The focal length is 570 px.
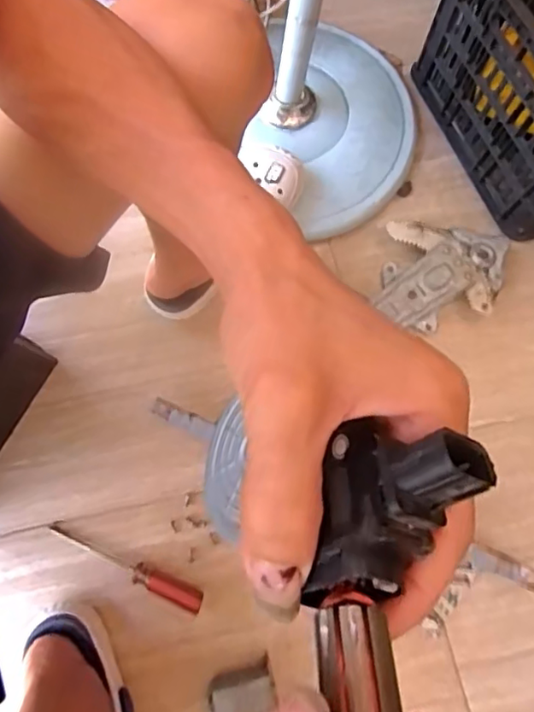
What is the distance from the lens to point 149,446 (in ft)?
2.437

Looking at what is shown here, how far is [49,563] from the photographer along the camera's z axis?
0.725 metres

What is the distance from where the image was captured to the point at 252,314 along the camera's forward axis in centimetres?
20.3

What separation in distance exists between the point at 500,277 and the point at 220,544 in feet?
1.552

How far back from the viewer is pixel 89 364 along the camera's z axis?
29.68 inches

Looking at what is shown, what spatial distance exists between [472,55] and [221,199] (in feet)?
2.078

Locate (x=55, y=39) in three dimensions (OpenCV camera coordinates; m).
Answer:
(-0.107, -0.158, 0.245)

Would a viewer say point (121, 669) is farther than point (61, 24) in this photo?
Yes

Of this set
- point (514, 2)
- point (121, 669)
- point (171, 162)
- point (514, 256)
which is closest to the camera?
point (171, 162)

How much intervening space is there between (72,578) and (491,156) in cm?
73.2

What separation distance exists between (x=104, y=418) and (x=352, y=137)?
0.502 m

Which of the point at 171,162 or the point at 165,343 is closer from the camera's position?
the point at 171,162

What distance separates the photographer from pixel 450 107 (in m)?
0.794

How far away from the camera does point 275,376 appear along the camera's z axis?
186 mm

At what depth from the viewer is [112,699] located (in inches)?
25.62

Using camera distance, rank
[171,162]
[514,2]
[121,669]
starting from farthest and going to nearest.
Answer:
[121,669]
[514,2]
[171,162]

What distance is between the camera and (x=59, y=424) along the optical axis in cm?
74.4

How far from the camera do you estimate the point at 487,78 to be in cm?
67.9

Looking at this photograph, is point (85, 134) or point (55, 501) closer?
point (85, 134)

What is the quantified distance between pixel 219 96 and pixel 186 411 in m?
0.491

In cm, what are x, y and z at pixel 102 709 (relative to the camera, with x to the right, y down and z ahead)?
(-15.9, 30.7, 63.2)

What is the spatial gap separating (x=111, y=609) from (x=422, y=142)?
72.5 cm

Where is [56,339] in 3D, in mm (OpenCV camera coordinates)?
(-282, -32, 755)
